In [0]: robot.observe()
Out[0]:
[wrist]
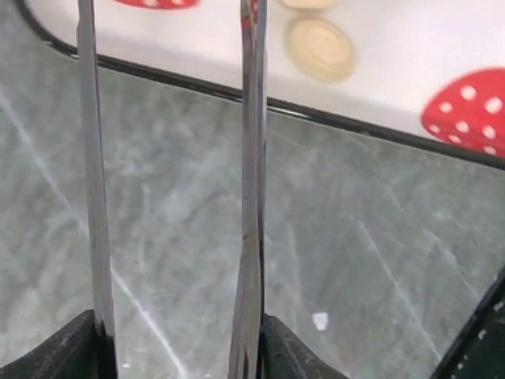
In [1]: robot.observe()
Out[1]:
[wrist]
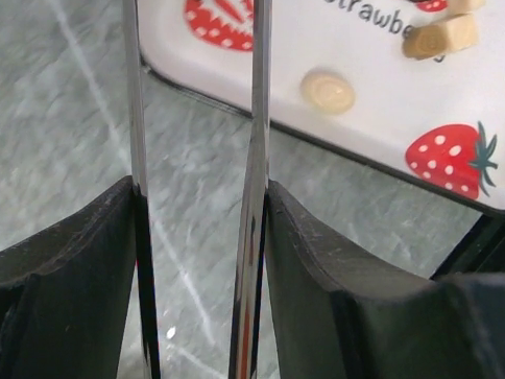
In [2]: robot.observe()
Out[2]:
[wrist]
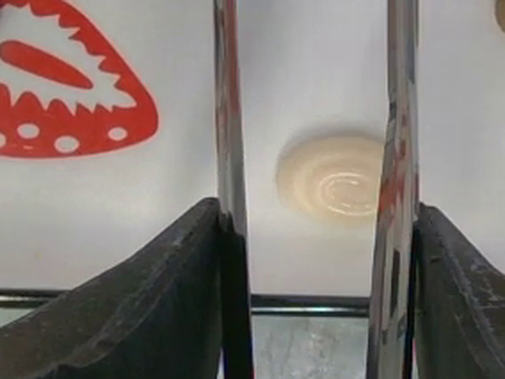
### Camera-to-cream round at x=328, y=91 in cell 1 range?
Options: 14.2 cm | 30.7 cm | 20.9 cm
30.7 cm

